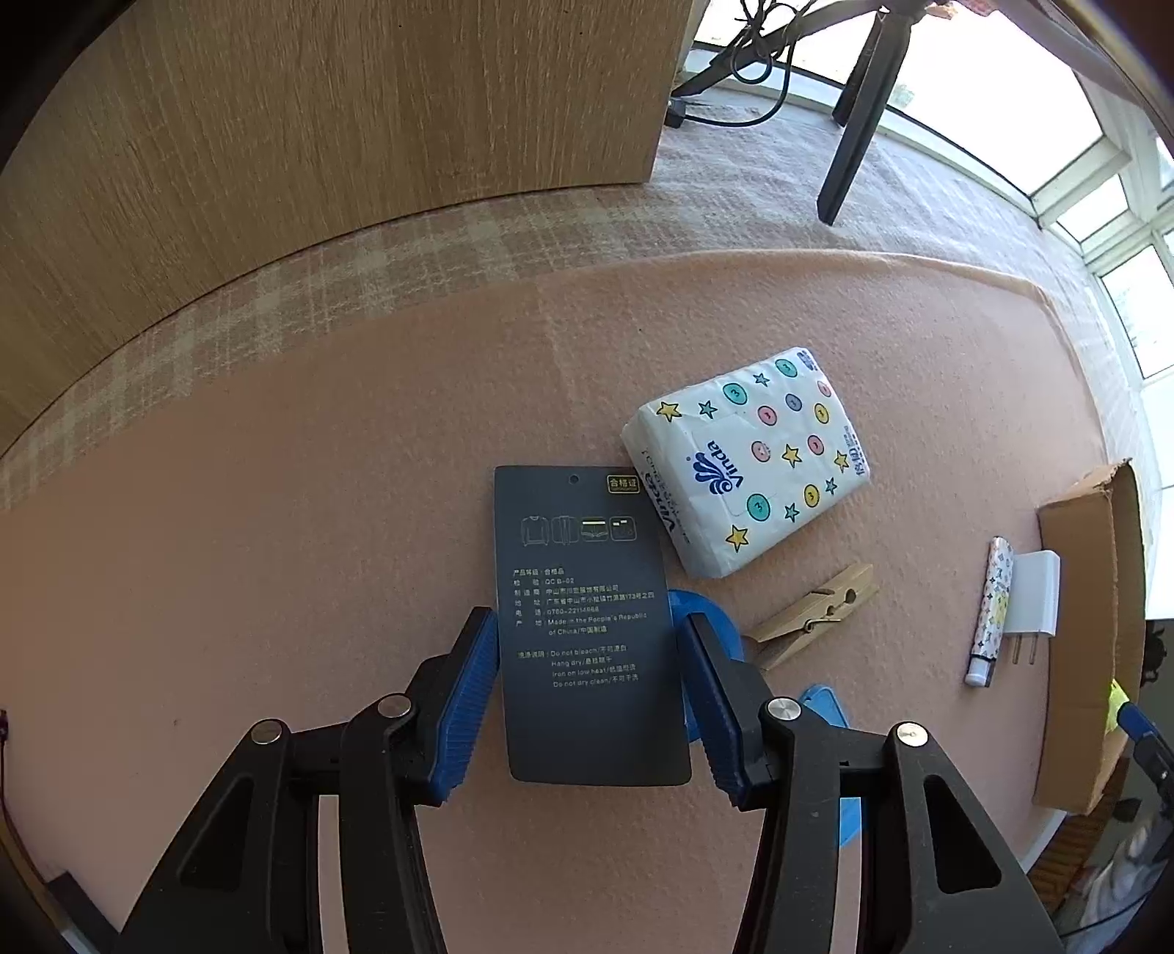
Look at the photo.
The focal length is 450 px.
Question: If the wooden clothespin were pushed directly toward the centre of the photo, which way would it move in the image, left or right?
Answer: left

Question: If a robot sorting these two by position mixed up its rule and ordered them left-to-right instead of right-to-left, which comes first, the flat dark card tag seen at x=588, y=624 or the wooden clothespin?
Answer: the flat dark card tag

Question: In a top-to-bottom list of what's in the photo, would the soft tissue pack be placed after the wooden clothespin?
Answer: no

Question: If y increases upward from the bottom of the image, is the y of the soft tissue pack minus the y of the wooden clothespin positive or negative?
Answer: positive

